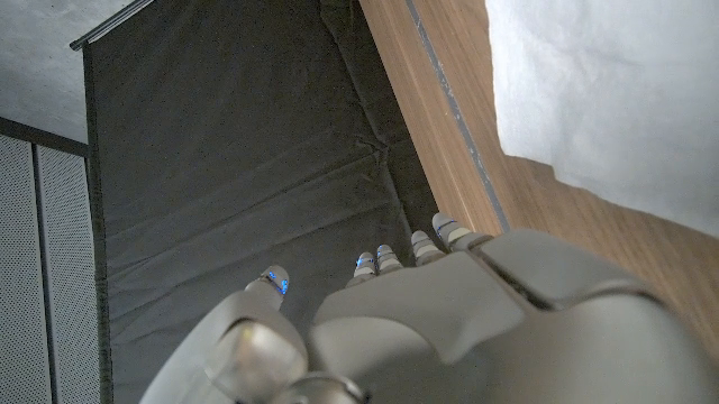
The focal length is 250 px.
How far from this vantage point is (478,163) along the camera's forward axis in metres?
0.257

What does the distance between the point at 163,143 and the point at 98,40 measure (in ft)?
1.543

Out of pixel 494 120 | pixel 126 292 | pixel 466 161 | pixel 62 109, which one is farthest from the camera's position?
pixel 62 109

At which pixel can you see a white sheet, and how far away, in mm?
(607, 90), 101 mm

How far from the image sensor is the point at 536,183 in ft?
0.581

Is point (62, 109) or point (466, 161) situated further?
point (62, 109)

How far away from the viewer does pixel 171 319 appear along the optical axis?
594 mm

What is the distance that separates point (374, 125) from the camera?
0.559 metres

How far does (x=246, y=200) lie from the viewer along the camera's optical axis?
23.60 inches

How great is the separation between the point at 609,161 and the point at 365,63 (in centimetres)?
56.8

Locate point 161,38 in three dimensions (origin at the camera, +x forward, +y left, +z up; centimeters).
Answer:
(74.0, 57.1, 46.3)

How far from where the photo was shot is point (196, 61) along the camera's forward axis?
696 millimetres

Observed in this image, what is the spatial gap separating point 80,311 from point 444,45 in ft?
4.586

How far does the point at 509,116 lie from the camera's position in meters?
0.170

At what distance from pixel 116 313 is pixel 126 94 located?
1.867 feet

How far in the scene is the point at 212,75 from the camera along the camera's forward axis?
2.215ft

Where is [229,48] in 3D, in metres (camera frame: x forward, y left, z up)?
(0.676, 0.336, 0.398)

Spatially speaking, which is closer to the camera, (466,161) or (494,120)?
(494,120)
